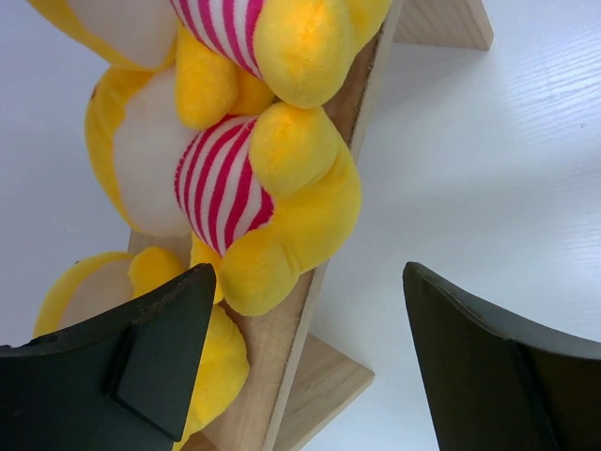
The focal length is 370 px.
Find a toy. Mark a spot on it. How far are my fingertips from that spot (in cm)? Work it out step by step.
Where the fingertips would meet: at (307, 273), depth ~ 14.9 cm
Toy: at (264, 185), depth ~ 15.1 cm
Ahead = object depth - fingertip depth = 15.1 - 14.9 = 0.2 cm
Right of the fingertips ~ -1.8 cm
Down from the fingertips ~ -3.6 cm
Total distance = sqrt(ahead**2 + right**2 + down**2) = sqrt(0.2**2 + (-1.8)**2 + (-3.6)**2) = 4.0 cm
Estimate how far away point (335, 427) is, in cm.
46.7
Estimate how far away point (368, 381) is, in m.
0.402
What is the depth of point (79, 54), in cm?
55.9
